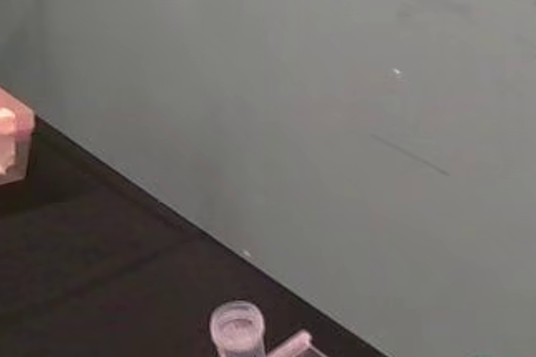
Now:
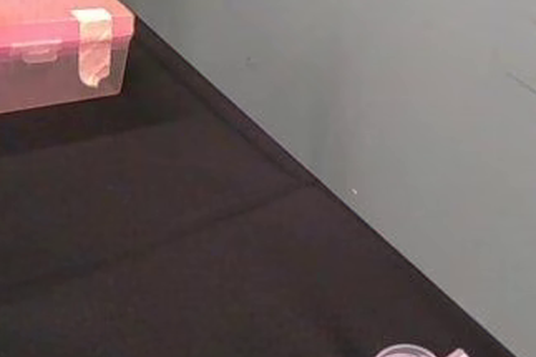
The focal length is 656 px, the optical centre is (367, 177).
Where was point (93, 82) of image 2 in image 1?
[1, 170]
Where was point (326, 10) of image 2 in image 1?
[204, 93]
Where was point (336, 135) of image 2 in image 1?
[224, 204]
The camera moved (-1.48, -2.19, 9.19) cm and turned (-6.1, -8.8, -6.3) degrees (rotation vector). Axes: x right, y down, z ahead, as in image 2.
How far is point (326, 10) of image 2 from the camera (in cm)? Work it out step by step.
Same point in image 1: (204, 93)
Lens distortion: small
With the camera's turn undone = (204, 93) rotated by (6.1, 8.8, 6.3) degrees = (319, 12)
Disparity in x = 319 − 326 = -7 px, too small to triangulate
Depth ≈ 84.1 cm
